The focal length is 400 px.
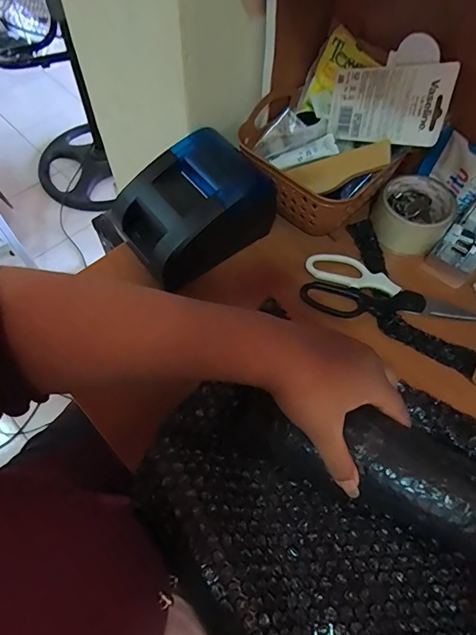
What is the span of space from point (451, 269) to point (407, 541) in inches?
12.77

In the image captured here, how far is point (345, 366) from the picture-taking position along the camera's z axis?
30.7 cm

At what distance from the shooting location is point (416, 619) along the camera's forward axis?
30.6 cm

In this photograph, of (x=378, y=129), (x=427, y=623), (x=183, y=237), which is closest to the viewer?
(x=427, y=623)

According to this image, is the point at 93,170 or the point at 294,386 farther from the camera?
the point at 93,170

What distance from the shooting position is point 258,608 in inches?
11.53

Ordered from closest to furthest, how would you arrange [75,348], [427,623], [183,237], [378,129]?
[75,348] < [427,623] < [183,237] < [378,129]

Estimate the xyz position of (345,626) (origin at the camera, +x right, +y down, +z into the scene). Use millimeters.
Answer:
(80, 231, 302)

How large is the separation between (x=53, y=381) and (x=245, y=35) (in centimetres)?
38.7

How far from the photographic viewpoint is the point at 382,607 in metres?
0.31

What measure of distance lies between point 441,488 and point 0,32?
2223 mm

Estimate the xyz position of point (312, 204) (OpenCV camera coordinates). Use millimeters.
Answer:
(80, -121, 433)

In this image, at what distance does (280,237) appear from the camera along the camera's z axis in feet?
1.60

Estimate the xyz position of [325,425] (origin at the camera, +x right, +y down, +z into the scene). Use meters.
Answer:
(0.065, 0.080, 0.298)

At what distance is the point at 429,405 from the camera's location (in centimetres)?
38.2

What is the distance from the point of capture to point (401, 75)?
16.21 inches

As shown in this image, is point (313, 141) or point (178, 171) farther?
point (313, 141)

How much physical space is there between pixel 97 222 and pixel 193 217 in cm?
68.5

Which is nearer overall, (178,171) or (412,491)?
(412,491)

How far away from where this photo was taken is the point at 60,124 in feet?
6.75

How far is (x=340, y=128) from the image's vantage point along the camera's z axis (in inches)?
18.92

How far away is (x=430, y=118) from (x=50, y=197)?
145.7 centimetres

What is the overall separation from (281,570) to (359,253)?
0.34m
